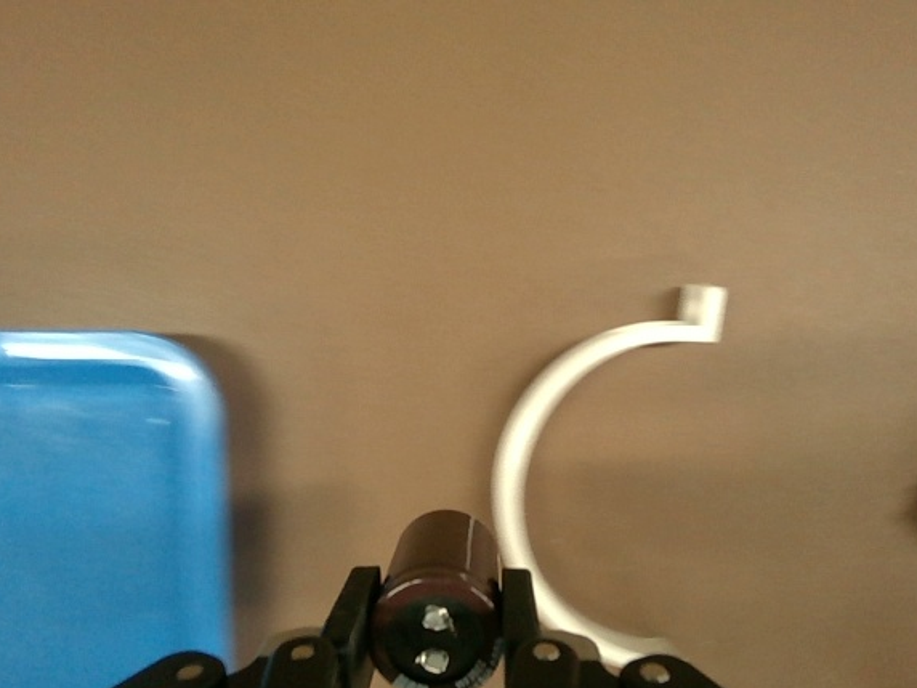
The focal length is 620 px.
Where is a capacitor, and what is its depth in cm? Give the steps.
Location: (435, 624)
Edges: (373, 607), (498, 603)
Size in pixels = sqrt((498 - 373)^2 + (607 - 603)^2) = 125 px
Physical size ≈ 2.8 cm
Depth = focal length * physical size / size in pixels = 620 * 2.8 / 125 = 13.9 cm
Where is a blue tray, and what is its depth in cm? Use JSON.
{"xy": [96, 552], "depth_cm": 28.6}
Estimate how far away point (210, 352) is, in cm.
28.4
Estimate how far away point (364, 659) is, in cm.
13.7
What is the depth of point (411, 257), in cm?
28.6
